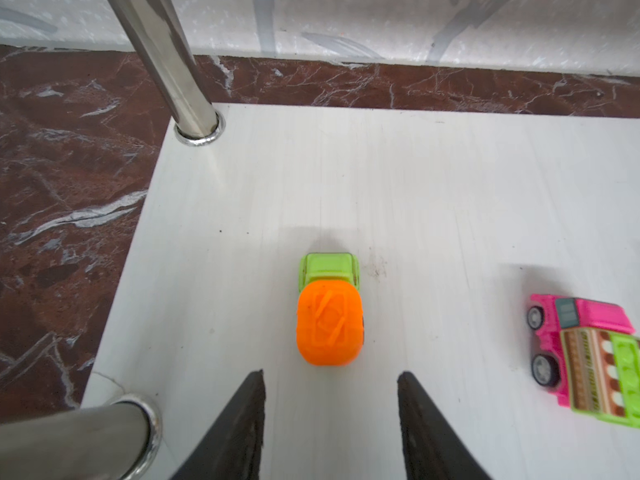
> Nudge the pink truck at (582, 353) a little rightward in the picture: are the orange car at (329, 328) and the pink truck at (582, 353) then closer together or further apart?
further apart
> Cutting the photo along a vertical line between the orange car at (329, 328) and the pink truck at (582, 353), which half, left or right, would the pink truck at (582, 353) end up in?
right
